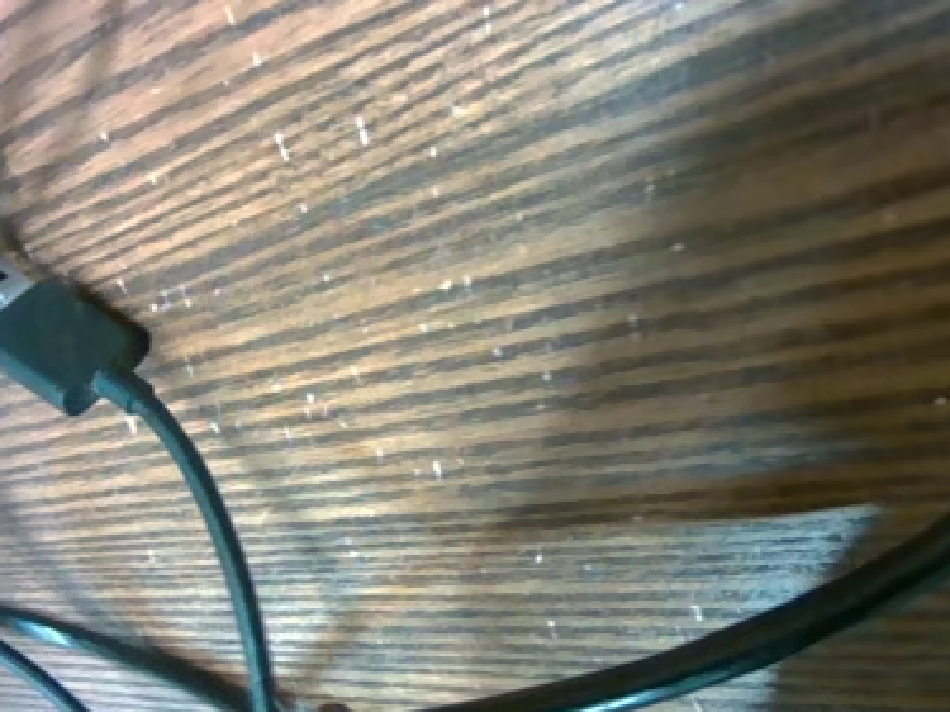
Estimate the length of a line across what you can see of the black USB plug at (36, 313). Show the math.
Real size ≈ 1.5 cm
Edges: (3, 369), (55, 282)
Size in the image = sqrt((55 - 3)^2 + (369 - 282)^2) = 101 px
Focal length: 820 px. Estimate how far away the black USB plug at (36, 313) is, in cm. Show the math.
Distance = focal length * real size / size in the image = 820 * 1.5 / 101 = 12.2 cm
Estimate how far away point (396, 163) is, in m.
0.095
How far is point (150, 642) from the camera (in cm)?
16.4
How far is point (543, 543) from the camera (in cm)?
10.9
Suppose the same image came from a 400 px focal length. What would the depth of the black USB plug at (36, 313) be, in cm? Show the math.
Distance = focal length * real size / size in the image = 400 * 1.5 / 101 = 5.9 cm
